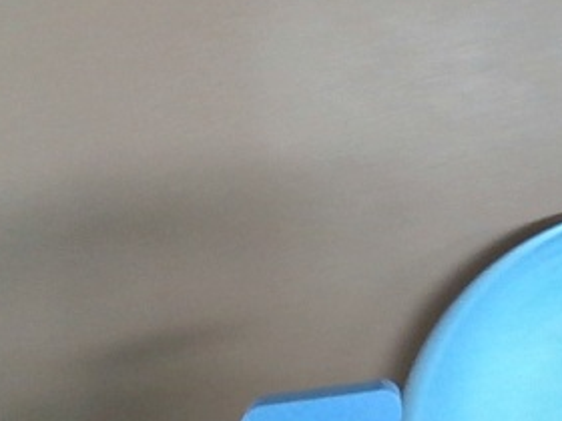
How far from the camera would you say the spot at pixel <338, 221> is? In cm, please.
Approximately 30.5 centimeters.
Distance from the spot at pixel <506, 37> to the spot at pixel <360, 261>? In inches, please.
Approximately 4.1 inches.
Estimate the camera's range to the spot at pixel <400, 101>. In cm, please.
Approximately 30.1 centimeters.
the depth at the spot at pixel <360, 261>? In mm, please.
Approximately 306 millimeters.
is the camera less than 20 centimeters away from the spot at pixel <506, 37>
Nope.
